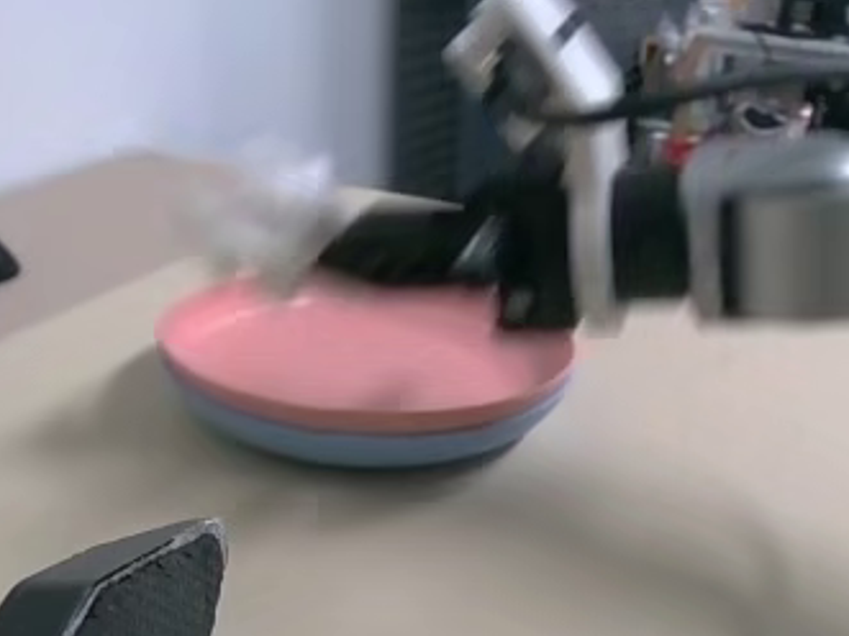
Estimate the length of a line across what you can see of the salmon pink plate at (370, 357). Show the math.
True size: about 18.3 cm
Endpoints: (156, 341), (568, 373)
Size in the image = sqrt((568 - 156)^2 + (373 - 341)^2) = 413 px
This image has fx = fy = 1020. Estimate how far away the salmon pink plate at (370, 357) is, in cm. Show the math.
Distance = focal length * true size / size in the image = 1020 * 18.3 / 413 = 45.2 cm
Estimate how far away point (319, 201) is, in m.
0.393
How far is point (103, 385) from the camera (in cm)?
47.5
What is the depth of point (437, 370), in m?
0.498
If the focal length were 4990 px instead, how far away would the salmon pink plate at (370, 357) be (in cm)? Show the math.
Distance = focal length * true size / size in the image = 4990 * 18.3 / 413 = 221.1 cm
